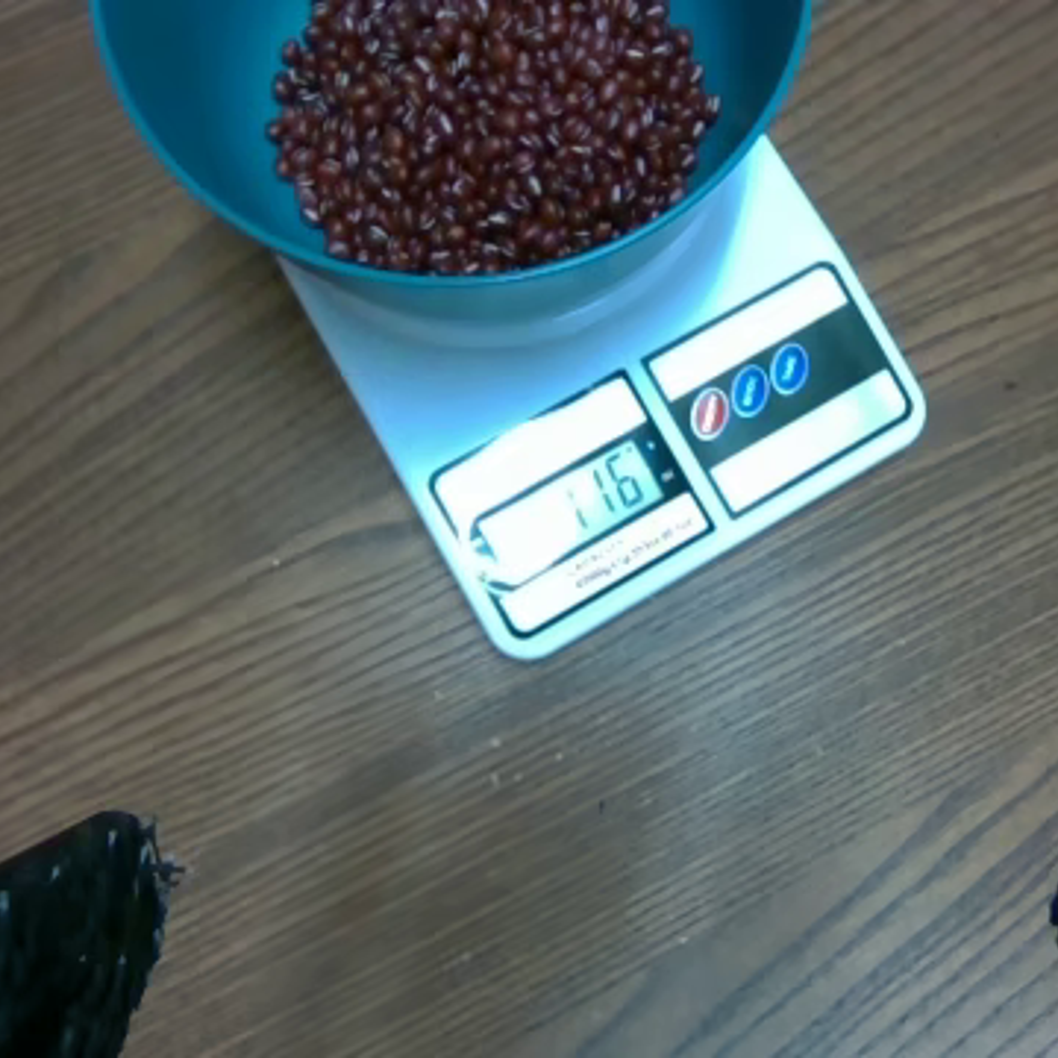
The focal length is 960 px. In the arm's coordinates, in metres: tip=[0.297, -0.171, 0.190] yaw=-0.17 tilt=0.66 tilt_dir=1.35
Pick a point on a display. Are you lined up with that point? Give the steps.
Display: pixel (577, 492)
Going straight down, the gripper lands at: (595, 772)
Gap right in the image ≈ -0.007 m
Gap up in the image ≈ 0.082 m
Image right, in the arm's axes = (cos(yaw), sin(yaw)) = (cos(-0.17), sin(-0.17)) = (0.986, -0.169)
Image up, in the arm's axes = (-sin(yaw), cos(yaw)) = (0.169, 0.986)
Move = gap right * image right + gap up * image up = -0.007 * (0.986, -0.169) + 0.082 * (0.169, 0.986) = (0.007, 0.082) m
New position = tip + move = (0.297, -0.171) + (0.007, 0.082) = (0.304, -0.089) m
Distance to move = sqrt(0.007^2 + 0.082^2) = 0.082 m
Lined up (within 0.02 m)? 0.082 >= 0.02, so no
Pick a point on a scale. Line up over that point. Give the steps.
Scale: pixel (562, 412)
Going straight down, the gripper lands at: (595, 772)
Gap right in the image ≈ -0.012 m
Gap up in the image ≈ 0.105 m
Image right, in the arm's axes = (cos(yaw), sin(yaw)) = (cos(-0.17), sin(-0.17)) = (0.986, -0.169)
Image up, in the arm's axes = (-sin(yaw), cos(yaw)) = (0.169, 0.986)
Move = gap right * image right + gap up * image up = -0.012 * (0.986, -0.169) + 0.105 * (0.169, 0.986) = (0.006, 0.106) m
New position = tip + move = (0.297, -0.171) + (0.006, 0.106) = (0.303, -0.065) m
Distance to move = sqrt(0.006^2 + 0.106^2) = 0.106 m
Lined up before moving (within 0.02 m)? 0.106 >= 0.02, so no
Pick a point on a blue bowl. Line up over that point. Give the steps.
Blue bowl: pixel (186, 177)
Going straight down, the gripper lands at: (595, 772)
Gap right in the image ≈ -0.093 m
Gap up in the image ≈ 0.129 m
Image right, in the arm's axes = (cos(yaw), sin(yaw)) = (cos(-0.17), sin(-0.17)) = (0.986, -0.169)
Image up, in the arm's axes = (-sin(yaw), cos(yaw)) = (0.169, 0.986)
Move = gap right * image right + gap up * image up = -0.093 * (0.986, -0.169) + 0.129 * (0.169, 0.986) = (-0.070, 0.143) m
New position = tip + move = (0.297, -0.171) + (-0.070, 0.143) = (0.227, -0.028) m
Distance to move = sqrt((-0.070)^2 + 0.143^2) = 0.159 m
Lined up before moving (within 0.02 m)? 0.159 >= 0.02, so no
